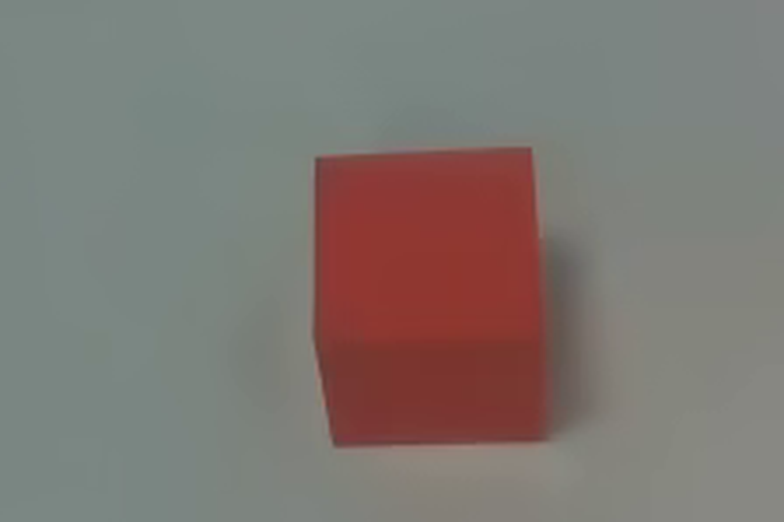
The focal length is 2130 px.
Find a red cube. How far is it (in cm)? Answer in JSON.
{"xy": [432, 292], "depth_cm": 37.3}
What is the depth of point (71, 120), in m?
0.455
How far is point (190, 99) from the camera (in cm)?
45.3
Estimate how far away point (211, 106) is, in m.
0.450
